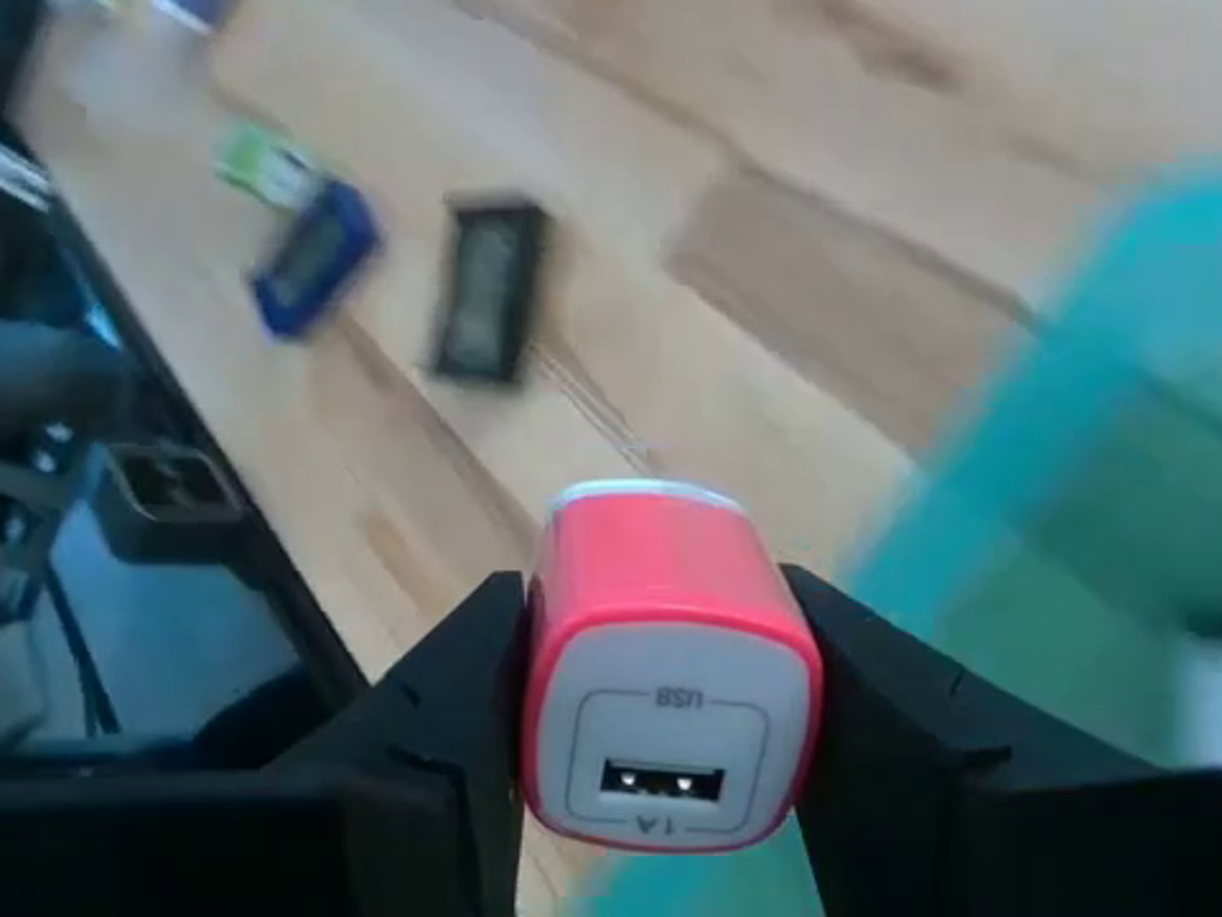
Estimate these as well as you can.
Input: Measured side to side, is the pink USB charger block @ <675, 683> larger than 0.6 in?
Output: yep
